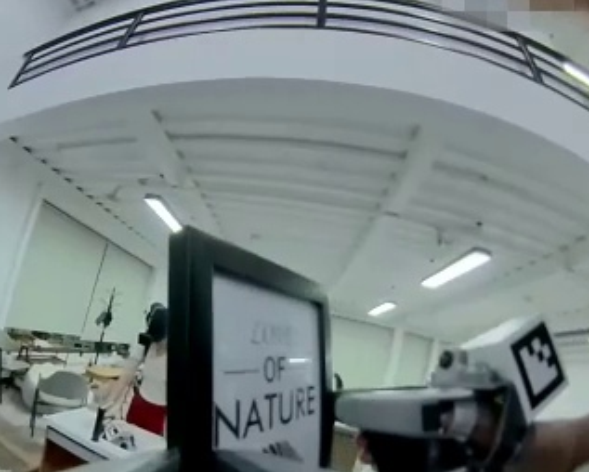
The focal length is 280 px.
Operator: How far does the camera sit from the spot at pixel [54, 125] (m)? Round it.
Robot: The camera sees the spot at pixel [54, 125] at a depth of 1.68 metres.
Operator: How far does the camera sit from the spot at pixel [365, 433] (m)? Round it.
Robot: The camera sees the spot at pixel [365, 433] at a depth of 0.20 metres.
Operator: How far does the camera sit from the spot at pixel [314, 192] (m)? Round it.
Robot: The camera sees the spot at pixel [314, 192] at a depth of 2.82 metres.
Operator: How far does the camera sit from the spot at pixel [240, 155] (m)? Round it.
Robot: The camera sees the spot at pixel [240, 155] at a depth of 2.44 metres.
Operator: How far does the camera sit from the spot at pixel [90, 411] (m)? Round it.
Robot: The camera sees the spot at pixel [90, 411] at a depth of 1.08 metres.
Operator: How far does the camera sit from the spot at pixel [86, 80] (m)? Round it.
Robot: The camera sees the spot at pixel [86, 80] at a depth of 1.56 metres.
